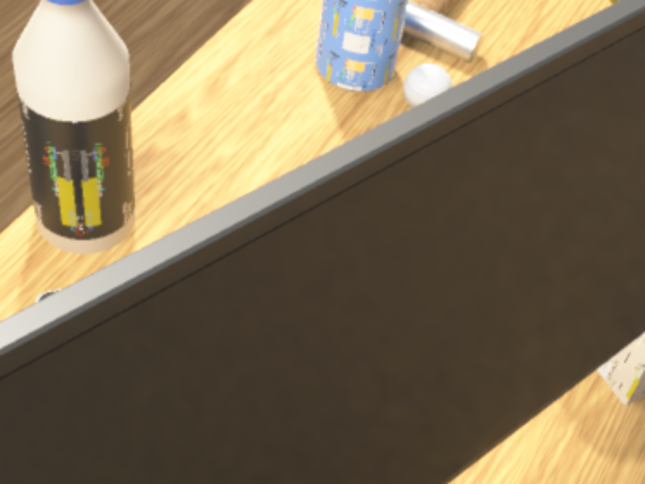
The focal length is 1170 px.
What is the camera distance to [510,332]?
0.501 m

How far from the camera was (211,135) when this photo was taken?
0.917m

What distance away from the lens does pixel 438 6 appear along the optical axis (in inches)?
39.80

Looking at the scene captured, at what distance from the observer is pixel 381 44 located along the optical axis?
36.39 inches

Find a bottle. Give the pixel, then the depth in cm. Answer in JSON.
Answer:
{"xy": [75, 113], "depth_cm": 72.9}

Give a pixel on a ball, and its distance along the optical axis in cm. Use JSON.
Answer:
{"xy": [424, 83], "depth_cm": 92.8}

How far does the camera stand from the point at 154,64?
1.463 m

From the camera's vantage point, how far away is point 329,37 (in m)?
0.932

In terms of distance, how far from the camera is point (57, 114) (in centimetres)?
73.1

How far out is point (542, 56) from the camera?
1.142ft
